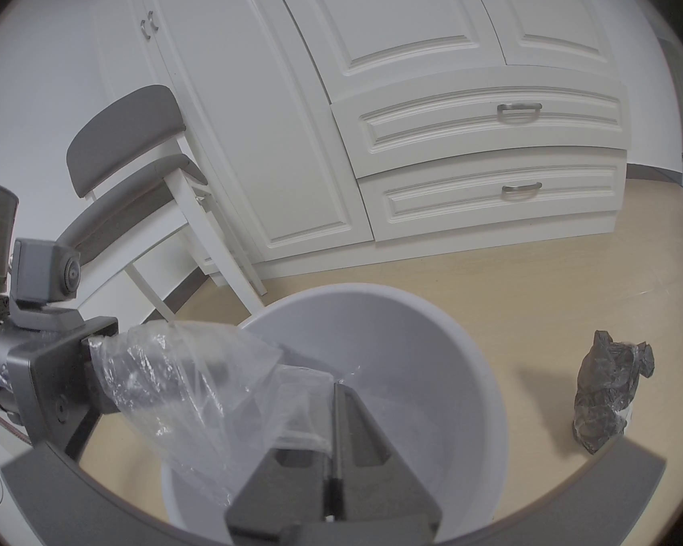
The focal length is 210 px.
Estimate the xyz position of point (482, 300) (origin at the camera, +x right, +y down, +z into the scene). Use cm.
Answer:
(30.3, 5.7, 39.6)

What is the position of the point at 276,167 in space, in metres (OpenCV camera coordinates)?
(-0.170, -0.284, 0.504)

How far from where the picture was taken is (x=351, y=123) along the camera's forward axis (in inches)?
15.68

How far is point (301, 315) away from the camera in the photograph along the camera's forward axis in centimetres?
19.9

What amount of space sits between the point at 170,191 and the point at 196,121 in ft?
1.497

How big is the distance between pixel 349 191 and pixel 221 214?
0.380 metres

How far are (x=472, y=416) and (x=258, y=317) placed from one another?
0.617 feet

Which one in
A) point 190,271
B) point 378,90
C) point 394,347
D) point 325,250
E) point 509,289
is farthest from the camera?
point 190,271

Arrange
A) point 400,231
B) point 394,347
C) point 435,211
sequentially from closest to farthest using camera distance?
point 394,347, point 435,211, point 400,231

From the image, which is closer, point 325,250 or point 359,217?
point 359,217

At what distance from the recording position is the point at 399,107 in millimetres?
358

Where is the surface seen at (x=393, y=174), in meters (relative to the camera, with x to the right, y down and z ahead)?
(0.123, -0.229, 0.457)

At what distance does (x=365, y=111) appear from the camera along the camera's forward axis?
377 mm

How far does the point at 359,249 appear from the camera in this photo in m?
0.621

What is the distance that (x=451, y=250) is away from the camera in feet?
1.815

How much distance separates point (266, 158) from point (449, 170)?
45.4 cm

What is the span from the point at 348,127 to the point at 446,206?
29.5 cm

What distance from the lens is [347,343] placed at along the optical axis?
21.0 cm

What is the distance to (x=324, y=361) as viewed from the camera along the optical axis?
0.735 ft

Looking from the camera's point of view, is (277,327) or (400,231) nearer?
(277,327)

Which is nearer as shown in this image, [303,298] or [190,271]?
[303,298]

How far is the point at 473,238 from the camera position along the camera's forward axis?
51.4 cm

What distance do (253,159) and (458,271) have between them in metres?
0.619
